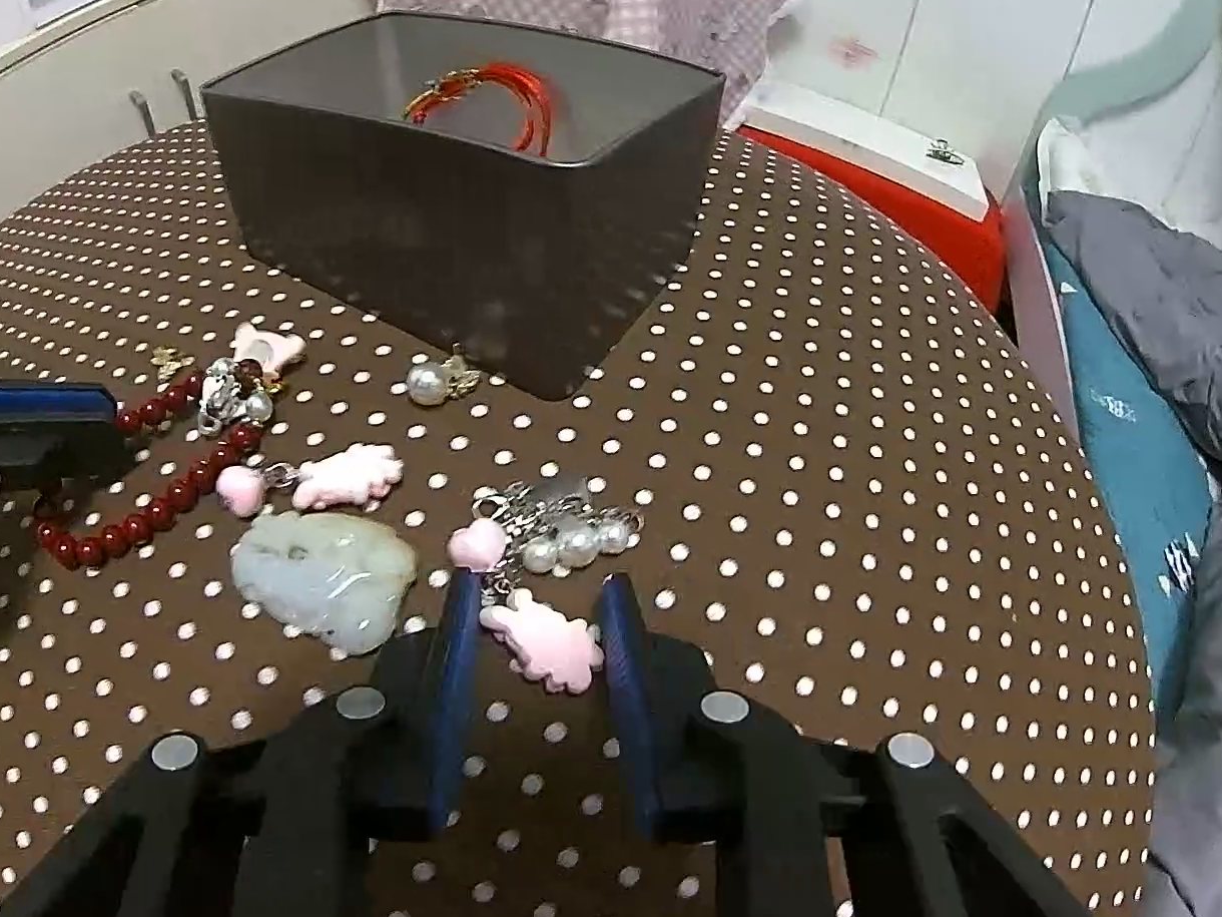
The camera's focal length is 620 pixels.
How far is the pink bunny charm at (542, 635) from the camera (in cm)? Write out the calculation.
Physical size: about 1.4 cm
Edges: (522, 673), (556, 611)
Size in pixels = sqrt((556 - 522)^2 + (673 - 611)^2) = 71 px
Distance from the camera = focal length * physical size / size in pixels = 620 * 1.4 / 71 = 12.2 cm
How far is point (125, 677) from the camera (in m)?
0.111
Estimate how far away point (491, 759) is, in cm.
10.8
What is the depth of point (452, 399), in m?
0.164
